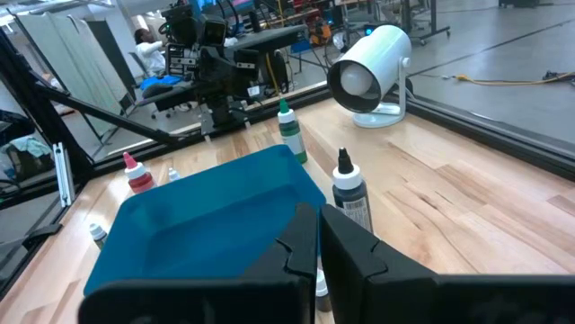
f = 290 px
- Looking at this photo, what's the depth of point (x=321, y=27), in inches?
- 167.9 inches.
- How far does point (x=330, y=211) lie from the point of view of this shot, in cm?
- 9.6 centimeters.
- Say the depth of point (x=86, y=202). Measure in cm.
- 61.2 centimeters.
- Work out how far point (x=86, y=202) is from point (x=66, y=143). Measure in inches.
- 6.5 inches.
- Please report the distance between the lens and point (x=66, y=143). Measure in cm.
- 66.7 centimeters.
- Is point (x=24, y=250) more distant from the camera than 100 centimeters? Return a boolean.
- False
